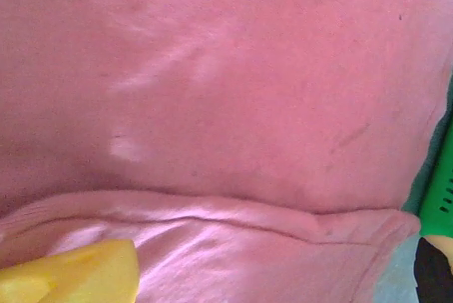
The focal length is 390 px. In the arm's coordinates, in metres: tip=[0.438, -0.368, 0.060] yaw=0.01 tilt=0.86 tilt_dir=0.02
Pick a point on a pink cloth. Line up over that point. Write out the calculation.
Pink cloth: at (256, 71)
Going straight down, the gripper lands at: (176, 193)
Gap right in the image ≈ 0.035 m
Gap up in the image ≈ 0.029 m
Image right, in the arm's axes = (cos(yaw), sin(yaw)) = (cos(0.01), sin(0.01)) = (1.000, 0.010)
Image up, in the arm's axes = (-sin(yaw), cos(yaw)) = (-0.010, 1.000)
Move = gap right × image right + gap up × image up = 0.035 × (1.000, 0.010) + 0.029 × (-0.010, 1.000) = (0.035, 0.029) m
New position = tip + move = (0.438, -0.368) + (0.035, 0.029) = (0.473, -0.339) m
Length of the move = √(0.035² + 0.029²) = 0.045 m
Lined up before the move (within 0.02 m)? 0.045 ≥ 0.02, so no
